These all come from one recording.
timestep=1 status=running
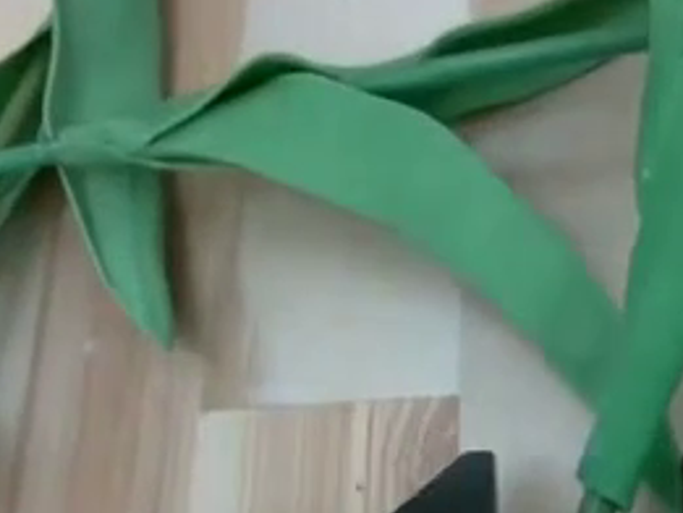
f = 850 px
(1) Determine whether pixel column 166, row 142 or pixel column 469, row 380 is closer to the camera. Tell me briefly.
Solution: Pixel column 469, row 380 is closest.
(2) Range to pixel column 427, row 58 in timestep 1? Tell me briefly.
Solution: Maybe 13.8 cm.
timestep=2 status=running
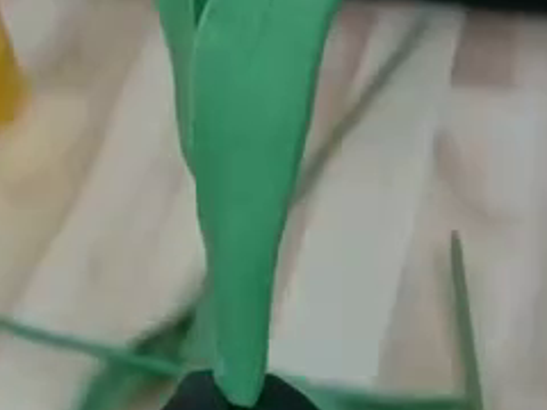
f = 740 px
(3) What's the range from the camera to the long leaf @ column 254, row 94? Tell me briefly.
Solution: The long leaf @ column 254, row 94 sits about 9.1 cm away.
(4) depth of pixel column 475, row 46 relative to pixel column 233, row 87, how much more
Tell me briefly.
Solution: Around 31.6 cm deeper.
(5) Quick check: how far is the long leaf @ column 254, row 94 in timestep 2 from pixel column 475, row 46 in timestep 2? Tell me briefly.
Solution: It's about 33.9 cm.
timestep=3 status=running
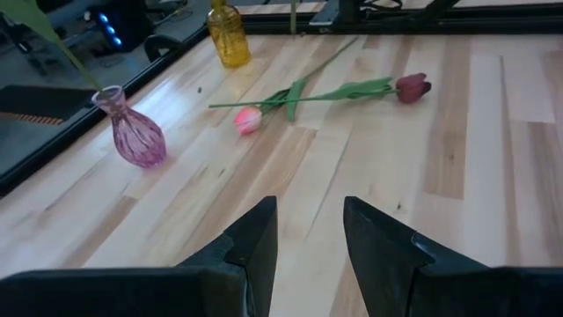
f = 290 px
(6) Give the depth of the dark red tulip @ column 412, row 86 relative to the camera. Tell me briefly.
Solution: Depth: 38.0 cm.
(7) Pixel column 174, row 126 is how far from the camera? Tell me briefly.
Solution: Approximately 46.6 cm.
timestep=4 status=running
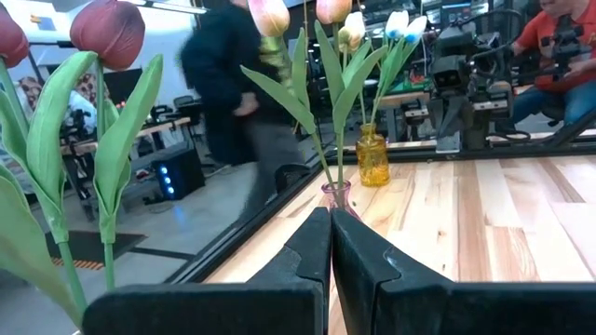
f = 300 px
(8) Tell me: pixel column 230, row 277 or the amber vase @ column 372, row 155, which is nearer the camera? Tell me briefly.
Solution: Going with pixel column 230, row 277.
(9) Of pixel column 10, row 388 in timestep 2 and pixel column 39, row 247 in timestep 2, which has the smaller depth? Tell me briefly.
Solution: The nearer one is pixel column 10, row 388 in timestep 2.
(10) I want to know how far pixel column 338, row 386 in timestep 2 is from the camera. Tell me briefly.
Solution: 28.8 cm, roughly.
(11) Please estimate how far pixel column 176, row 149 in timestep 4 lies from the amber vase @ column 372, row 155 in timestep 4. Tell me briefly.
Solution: 356.1 cm
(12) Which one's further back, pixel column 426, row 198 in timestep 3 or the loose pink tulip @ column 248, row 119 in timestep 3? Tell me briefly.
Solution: I'd go with the loose pink tulip @ column 248, row 119 in timestep 3.
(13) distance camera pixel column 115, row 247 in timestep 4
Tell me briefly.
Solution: The depth is 263.2 cm.
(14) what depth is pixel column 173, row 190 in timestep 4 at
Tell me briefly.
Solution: 354.7 cm from the camera.
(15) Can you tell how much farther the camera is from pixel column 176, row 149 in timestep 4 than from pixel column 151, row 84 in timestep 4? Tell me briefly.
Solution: About 356.1 cm.
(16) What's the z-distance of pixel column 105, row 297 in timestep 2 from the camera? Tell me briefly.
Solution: Looks like 31.4 cm.
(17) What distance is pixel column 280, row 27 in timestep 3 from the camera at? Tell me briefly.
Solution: 63.7 cm, roughly.
